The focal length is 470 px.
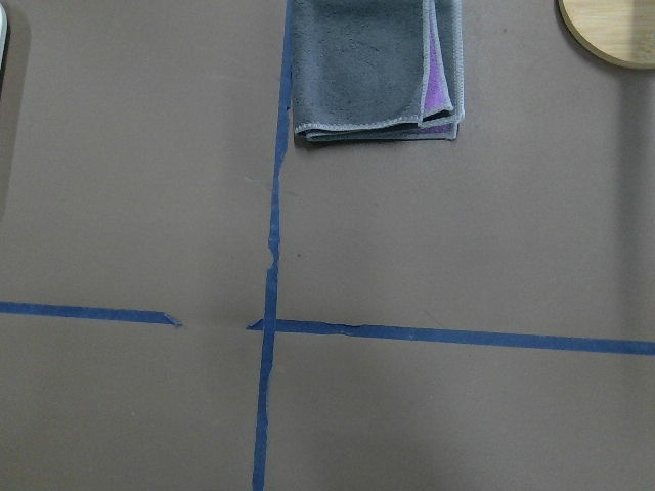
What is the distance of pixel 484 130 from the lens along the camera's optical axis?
37.4 cm

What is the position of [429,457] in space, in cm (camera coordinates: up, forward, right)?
(-16.3, 36.1, 7.7)

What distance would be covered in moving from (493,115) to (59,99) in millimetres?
372

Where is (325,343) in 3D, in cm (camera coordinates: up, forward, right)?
(-7.9, 37.6, -0.2)

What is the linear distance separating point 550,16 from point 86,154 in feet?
1.318

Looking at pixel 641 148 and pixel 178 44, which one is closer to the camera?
pixel 641 148

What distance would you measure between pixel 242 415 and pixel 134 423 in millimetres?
91

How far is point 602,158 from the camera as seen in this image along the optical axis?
14.27 inches

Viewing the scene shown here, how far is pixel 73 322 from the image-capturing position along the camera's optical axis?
1.316 feet

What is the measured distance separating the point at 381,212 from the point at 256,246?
105 millimetres

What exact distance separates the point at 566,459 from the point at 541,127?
0.827ft

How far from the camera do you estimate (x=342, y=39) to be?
380 millimetres

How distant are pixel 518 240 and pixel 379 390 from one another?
0.519ft

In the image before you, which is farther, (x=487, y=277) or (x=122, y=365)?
(x=122, y=365)

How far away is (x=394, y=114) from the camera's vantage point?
14.40 inches

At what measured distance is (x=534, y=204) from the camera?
36.6cm

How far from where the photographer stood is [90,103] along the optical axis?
41.4cm

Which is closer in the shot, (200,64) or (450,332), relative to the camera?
(450,332)

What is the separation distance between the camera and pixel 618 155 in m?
0.361

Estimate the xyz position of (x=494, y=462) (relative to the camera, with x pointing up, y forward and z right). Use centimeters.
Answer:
(-16.5, 35.5, 12.5)

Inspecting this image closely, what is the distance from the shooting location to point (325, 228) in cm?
38.3
